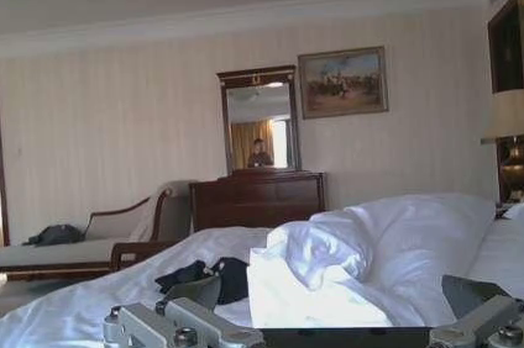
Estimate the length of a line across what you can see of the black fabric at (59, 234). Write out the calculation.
Real size ~ 46.4 cm
Edge pixels: (30, 237), (82, 232)
Size in pixels = sqrt((82 - 30)**2 + (237 - 232)**2) = 52 px
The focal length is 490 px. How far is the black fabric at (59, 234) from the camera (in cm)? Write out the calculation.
Depth = focal length * real size / size in pixels = 490 * 46.4 / 52 = 437.2 cm
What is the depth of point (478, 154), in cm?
437.0
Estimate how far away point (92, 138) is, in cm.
477.4
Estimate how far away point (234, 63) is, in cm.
460.7
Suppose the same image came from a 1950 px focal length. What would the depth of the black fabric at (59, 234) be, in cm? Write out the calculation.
Depth = focal length * real size / size in pixels = 1950 * 46.4 / 52 = 1740.0 cm
